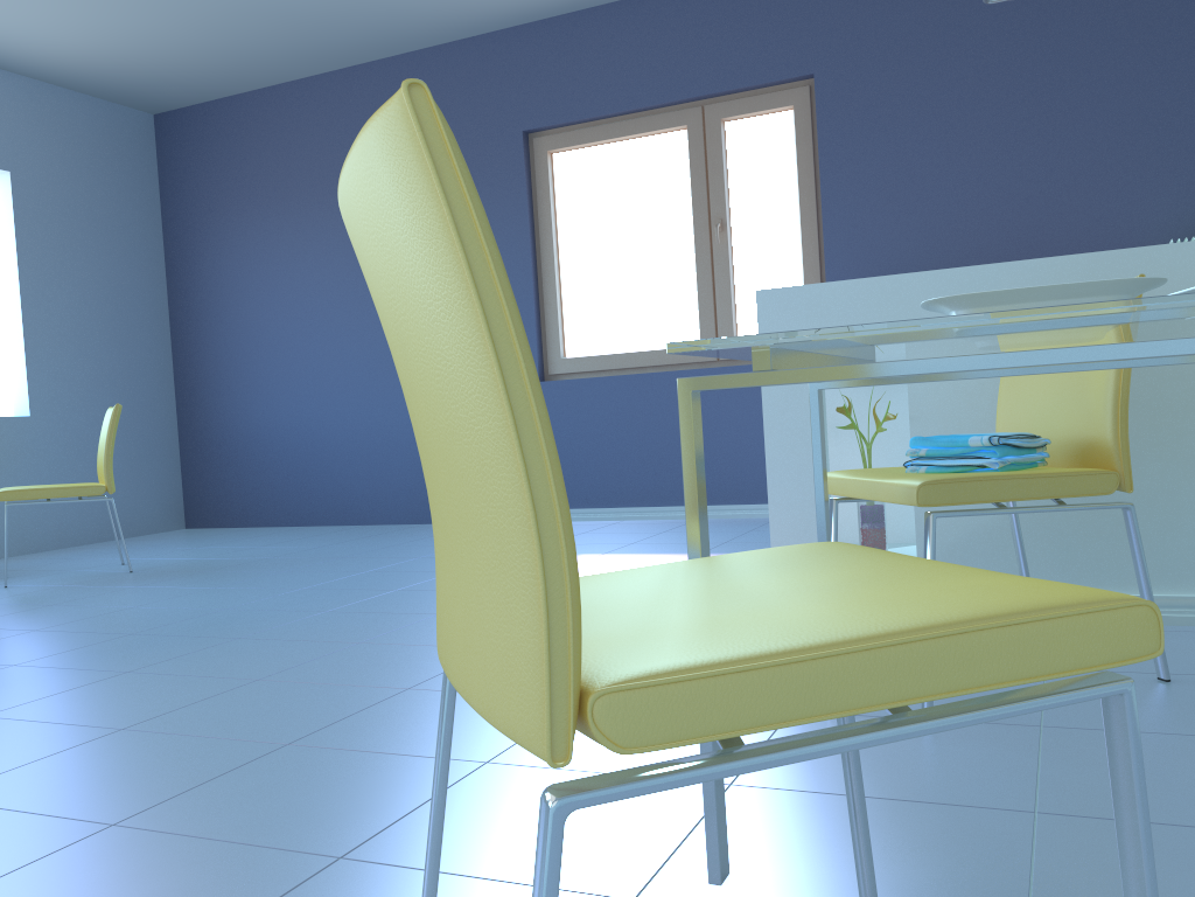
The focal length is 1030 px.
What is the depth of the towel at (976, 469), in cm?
188.9
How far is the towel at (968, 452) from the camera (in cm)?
188.6
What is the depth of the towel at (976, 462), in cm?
188.4
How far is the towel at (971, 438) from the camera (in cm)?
188.4
